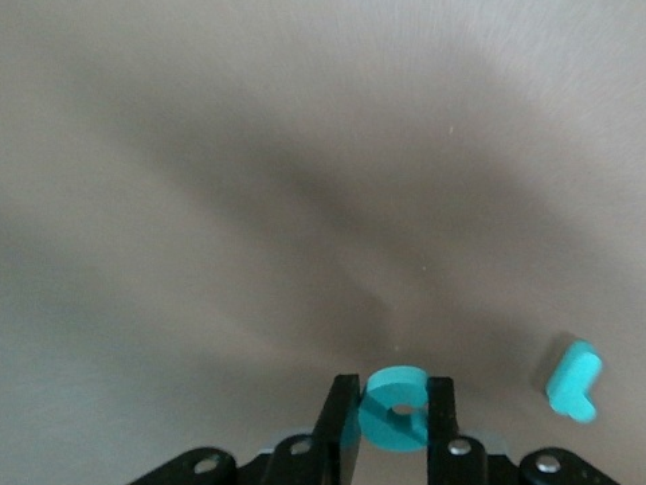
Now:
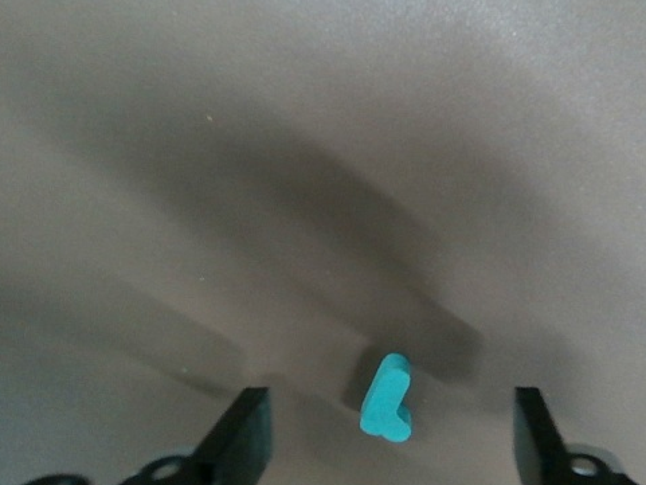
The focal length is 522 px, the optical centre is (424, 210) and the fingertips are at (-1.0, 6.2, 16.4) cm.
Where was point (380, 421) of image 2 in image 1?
[568, 402]
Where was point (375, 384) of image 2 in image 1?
[564, 369]
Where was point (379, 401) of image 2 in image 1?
[568, 383]
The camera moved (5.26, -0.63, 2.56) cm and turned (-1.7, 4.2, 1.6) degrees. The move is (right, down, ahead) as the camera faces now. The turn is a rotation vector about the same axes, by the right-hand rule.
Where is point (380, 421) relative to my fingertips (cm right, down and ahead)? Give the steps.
Match in image 1: (568, 402)
Lens distortion: small
With the camera's turn undone = (568, 402) rotated by (1.7, -4.2, -1.6) degrees = (531, 378)
Parallax in x = 531 - 380 = 151 px
Pixels from centre = 531 - 424 = 107 px
Depth = (focal length * move right - pixels from centre * move ahead) / parallax = (522 * 5.26 - 107 * 2.56) / 151 = (2745.72 - 273.92) / 151 = 2471.8 / 151 = 16.4 cm
Right of the camera = (x - centre x) * depth / focal length = (380 - 424) * 16.4 / 522 = -1.4 cm
Down from the camera = (y - centre y) * depth / focal length = (421 - 210) * 16.4 / 522 = 6.6 cm
Offset = (right, down, depth) - fingertips = (-1.4, 6.6, 16.4) - (-1.0, 6.2, 16.4) = (-0.4, 0.4, 0.0) cm
Is that point where the fingertips would close? yes
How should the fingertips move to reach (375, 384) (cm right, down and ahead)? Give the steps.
Match in image 1: (564, 369)
Lens distortion: small
With the camera's turn undone = (564, 369) rotated by (1.7, -4.2, -1.6) degrees = (527, 346)
Parallax in x = 527 - 375 = 152 px
Pixels from centre = 527 - 424 = 103 px
Depth = (focal length * move right - pixels from centre * move ahead) / parallax = (522 * 5.26 - 103 * 2.56) / 152 = (2745.72 - 263.68) / 152 = 2482.04 / 152 = 16.3 cm
Right of the camera = (x - centre x) * depth / focal length = (375 - 424) * 16.3 / 522 = -1.5 cm
Down from the camera = (y - centre y) * depth / focal length = (384 - 210) * 16.3 / 522 = 5.4 cm
Offset = (right, down, depth) - fingertips = (-1.5, 5.4, 16.3) - (-1.0, 6.2, 16.4) = (-0.5, -0.8, -0.1) cm
Is that point where the fingertips would close? yes
